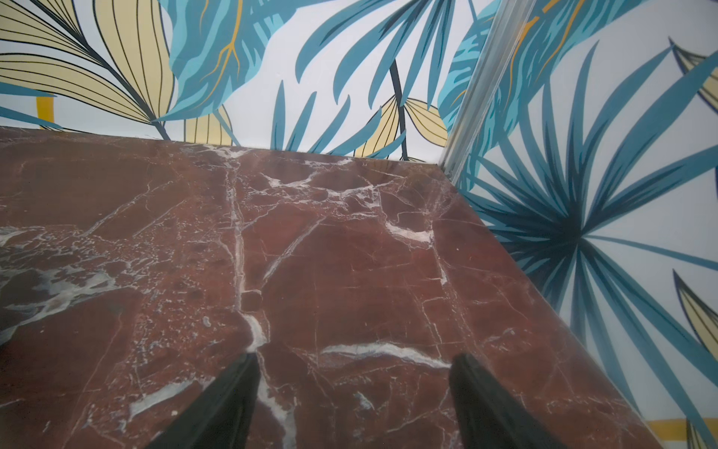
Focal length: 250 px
> What depth does the camera see the spot at pixel [350, 254] at in centimetres? A rough figure will do. Say it as you would aloud.
twenty-eight centimetres
> is the spot at pixel [191, 390] more distant from the lens than the spot at pixel [516, 308]
Return a boolean.
false
> Give me the range from the camera to the spot at pixel [623, 355]. [centimetres] A rough figure will do. Say it as you would aloud.
twenty-seven centimetres
> I want to know how far the spot at pixel [222, 188] is from the camera. [centimetres] A rough figure will do. Say it as you would aloud.
thirty-three centimetres
> Let me know the depth of the spot at pixel [241, 92]. [centimetres] A rough figure will do. Say it as you would aloud.
forty-one centimetres
> How far is the spot at pixel [222, 188] away from the spot at pixel [516, 308] in centimetres? A rough figure will do. Say it as you would aloud.
thirty-seven centimetres
> What depth does the camera see the spot at pixel [147, 139] at in centimetres? A rough figure will do. Say it as you would aloud.
thirty-eight centimetres
